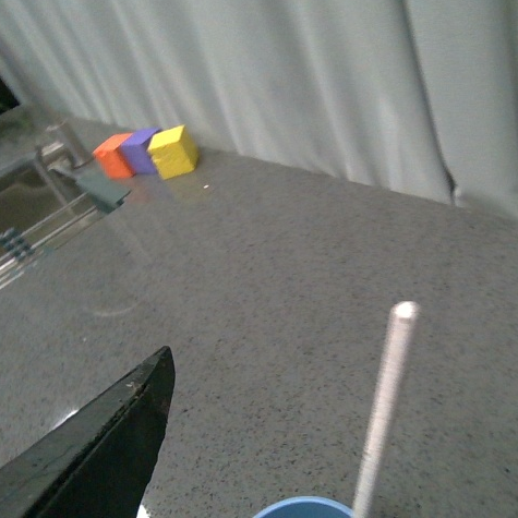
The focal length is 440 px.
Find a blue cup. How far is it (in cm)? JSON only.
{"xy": [304, 502], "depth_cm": 19.1}
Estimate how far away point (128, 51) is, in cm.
78.4
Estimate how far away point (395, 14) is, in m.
0.391
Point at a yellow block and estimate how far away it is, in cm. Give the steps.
Position in the image: (173, 152)
Opposite edges: (166, 130), (180, 173)
Apparent span = sqrt((180 - 166)^2 + (173 - 130)^2) = 45 px
Real span ≈ 7.8 cm
Depth = focal length * real span / apparent span = 440 * 7.8 / 45 = 76.3 cm
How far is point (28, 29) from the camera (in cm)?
105.8
